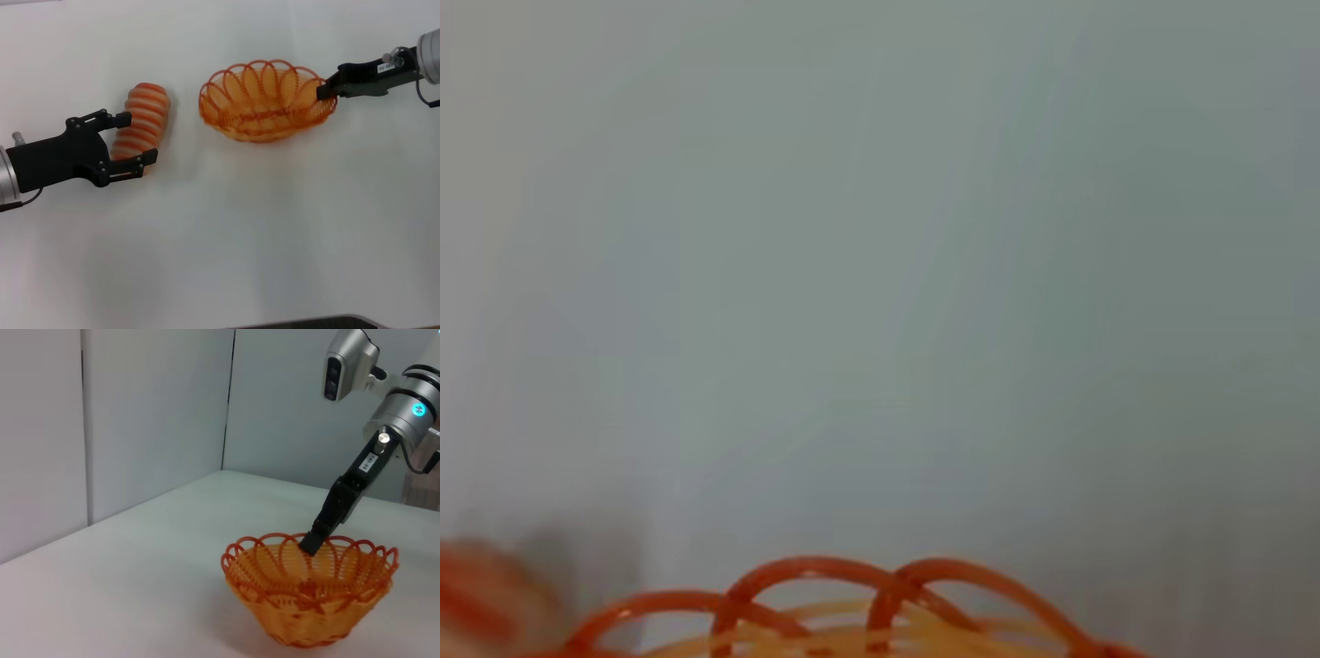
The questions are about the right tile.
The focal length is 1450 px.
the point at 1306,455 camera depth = 25.0 cm
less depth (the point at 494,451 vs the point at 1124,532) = the point at 1124,532
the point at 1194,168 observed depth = 28.8 cm
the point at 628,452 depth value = 36.9 cm
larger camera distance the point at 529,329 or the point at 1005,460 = the point at 529,329
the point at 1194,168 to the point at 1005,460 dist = 7.1 cm
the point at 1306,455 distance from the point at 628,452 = 18.2 cm
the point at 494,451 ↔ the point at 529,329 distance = 3.5 cm
